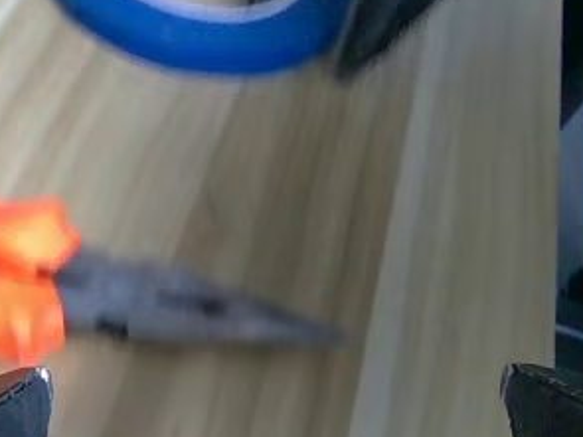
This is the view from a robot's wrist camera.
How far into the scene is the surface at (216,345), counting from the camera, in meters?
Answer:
0.191 meters from the camera.
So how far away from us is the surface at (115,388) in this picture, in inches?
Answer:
Somewhere near 7.0 inches.
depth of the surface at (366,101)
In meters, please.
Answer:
0.265 meters.
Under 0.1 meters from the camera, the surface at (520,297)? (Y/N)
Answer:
N
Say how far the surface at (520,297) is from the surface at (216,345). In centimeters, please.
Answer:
They're about 9.7 centimeters apart.
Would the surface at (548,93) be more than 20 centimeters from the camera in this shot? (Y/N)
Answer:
Y
